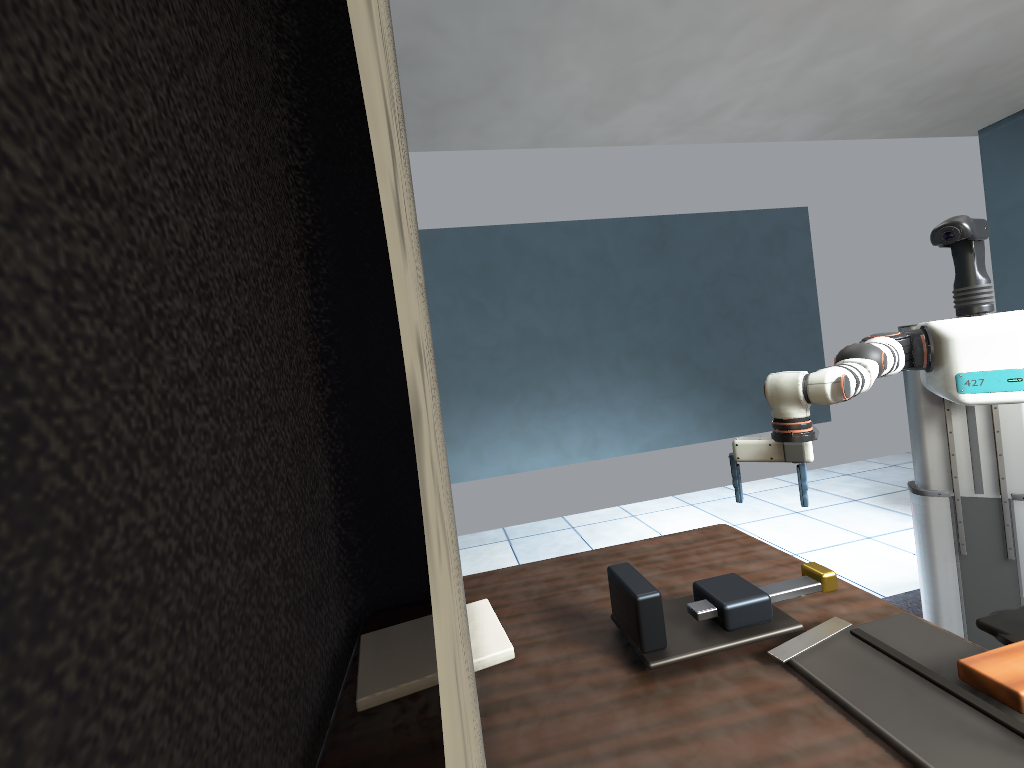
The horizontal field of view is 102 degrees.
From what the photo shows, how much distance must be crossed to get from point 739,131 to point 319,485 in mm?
4322

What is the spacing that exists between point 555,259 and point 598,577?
17.325 feet

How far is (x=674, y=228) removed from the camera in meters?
6.129

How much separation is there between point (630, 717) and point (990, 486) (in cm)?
117.2

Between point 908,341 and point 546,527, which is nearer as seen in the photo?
point 908,341

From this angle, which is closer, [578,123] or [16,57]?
[16,57]

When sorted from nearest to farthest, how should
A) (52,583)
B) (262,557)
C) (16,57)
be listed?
(52,583)
(16,57)
(262,557)

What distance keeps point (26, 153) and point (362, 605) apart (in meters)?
0.970

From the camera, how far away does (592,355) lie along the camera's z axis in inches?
232.38

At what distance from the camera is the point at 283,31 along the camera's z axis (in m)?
0.953

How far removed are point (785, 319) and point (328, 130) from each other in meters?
7.189

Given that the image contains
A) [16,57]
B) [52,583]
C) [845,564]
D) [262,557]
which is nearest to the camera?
[52,583]

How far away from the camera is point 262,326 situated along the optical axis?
684mm

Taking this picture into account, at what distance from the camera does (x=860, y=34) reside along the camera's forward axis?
2.605 meters

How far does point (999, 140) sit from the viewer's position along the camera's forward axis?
13.105 feet

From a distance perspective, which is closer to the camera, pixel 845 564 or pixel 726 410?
pixel 845 564

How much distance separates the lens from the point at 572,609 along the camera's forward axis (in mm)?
915

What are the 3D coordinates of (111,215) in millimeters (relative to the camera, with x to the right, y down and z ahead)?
(-364, -153, 378)

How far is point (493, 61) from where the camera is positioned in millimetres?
2453

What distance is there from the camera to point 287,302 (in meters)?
0.821

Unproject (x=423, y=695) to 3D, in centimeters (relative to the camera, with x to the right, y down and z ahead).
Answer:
(-15.2, 53.5, 71.4)

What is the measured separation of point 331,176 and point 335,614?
0.993m

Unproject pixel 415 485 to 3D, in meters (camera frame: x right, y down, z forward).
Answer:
(-0.240, 0.252, 1.034)
